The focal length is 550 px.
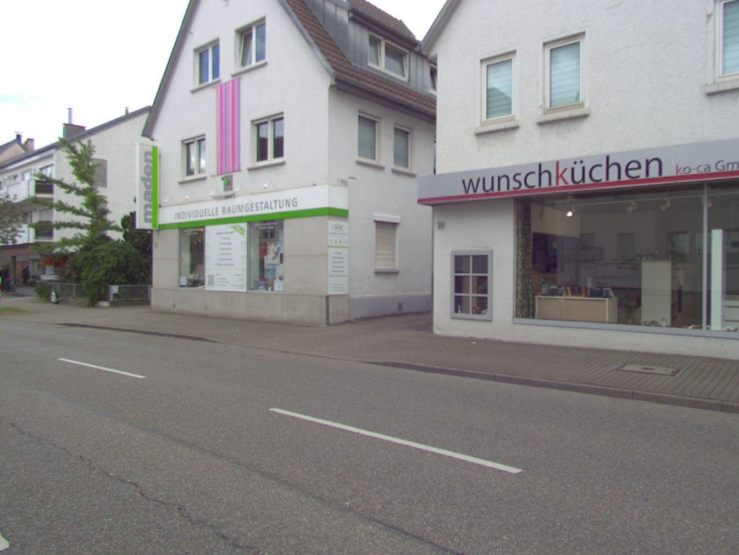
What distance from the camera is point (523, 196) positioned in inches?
443

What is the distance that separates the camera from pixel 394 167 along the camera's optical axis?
686 inches

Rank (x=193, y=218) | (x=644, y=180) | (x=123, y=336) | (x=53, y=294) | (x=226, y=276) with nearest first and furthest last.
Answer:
(x=644, y=180), (x=123, y=336), (x=226, y=276), (x=193, y=218), (x=53, y=294)

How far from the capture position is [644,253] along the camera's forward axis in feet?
43.0

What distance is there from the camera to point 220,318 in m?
18.2

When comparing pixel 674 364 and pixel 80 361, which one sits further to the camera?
pixel 80 361

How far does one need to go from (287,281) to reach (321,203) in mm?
2582

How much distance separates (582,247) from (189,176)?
13718mm

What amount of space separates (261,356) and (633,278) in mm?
9083

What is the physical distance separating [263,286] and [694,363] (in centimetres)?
1231

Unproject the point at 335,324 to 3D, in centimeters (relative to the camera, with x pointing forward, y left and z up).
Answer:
(1521, 92, -125)

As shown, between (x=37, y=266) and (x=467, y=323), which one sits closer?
(x=467, y=323)

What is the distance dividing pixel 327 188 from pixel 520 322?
657 cm

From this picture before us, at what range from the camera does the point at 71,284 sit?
29.8m

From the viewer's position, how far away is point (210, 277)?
1881cm

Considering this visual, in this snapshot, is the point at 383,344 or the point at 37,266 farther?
the point at 37,266

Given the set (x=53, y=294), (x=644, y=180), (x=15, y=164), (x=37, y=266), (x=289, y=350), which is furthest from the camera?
(x=37, y=266)

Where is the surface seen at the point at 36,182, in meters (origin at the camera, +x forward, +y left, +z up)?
(34.92, 20.78, 5.74)

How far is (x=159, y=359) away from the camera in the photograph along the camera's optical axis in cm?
1036

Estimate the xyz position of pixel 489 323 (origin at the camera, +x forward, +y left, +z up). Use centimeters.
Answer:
(1176, -261, -97)

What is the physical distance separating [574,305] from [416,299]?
24.4 ft

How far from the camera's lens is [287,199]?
16.1 m

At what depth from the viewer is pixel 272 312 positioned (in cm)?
1653
